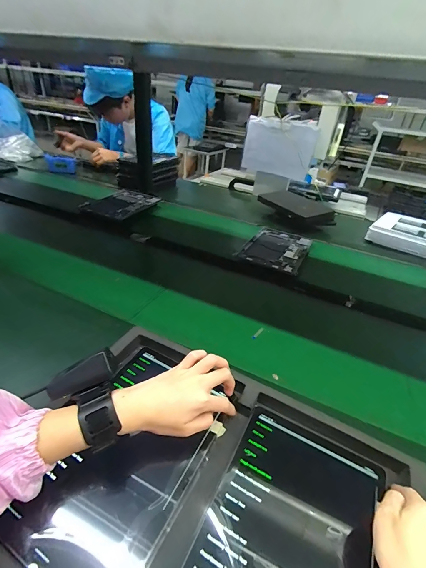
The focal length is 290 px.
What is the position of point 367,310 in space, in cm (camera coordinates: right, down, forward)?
(34.9, 6.0, 66.2)

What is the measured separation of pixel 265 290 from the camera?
0.724m

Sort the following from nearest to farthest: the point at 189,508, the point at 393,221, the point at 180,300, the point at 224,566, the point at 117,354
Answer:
the point at 224,566, the point at 189,508, the point at 117,354, the point at 180,300, the point at 393,221

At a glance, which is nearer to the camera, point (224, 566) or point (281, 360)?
point (224, 566)

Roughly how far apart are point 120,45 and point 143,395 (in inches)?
39.32

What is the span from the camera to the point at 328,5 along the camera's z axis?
25.0cm

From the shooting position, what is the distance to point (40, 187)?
112.8 cm

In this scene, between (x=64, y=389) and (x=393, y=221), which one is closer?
(x=64, y=389)

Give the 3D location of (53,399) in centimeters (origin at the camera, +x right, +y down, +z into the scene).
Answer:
(-16.9, 12.3, 31.1)

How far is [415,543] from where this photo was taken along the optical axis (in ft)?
0.811

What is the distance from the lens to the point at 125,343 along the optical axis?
0.454 m

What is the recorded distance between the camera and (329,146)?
1368mm

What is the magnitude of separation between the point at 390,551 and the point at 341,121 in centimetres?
148.1

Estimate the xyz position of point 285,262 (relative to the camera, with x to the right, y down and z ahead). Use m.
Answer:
(0.192, -0.057, 0.779)

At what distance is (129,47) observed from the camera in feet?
2.941

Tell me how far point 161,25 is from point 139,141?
911mm

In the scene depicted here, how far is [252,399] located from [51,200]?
3.300ft

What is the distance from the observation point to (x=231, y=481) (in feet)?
1.069

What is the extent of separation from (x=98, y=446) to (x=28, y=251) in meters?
0.606

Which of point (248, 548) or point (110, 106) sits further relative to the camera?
point (110, 106)

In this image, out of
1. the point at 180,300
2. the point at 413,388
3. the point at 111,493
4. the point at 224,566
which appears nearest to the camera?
the point at 224,566

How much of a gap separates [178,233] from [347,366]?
0.677m

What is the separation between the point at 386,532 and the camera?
9.98 inches
